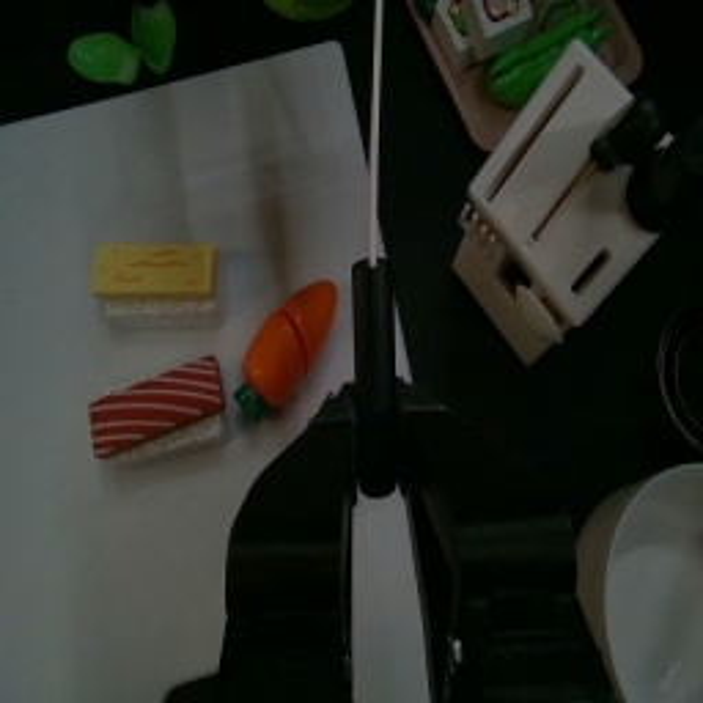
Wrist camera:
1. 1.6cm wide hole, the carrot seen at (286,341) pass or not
No.
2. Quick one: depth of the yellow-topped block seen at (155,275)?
28.4cm.
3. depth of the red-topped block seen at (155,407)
26.4cm.
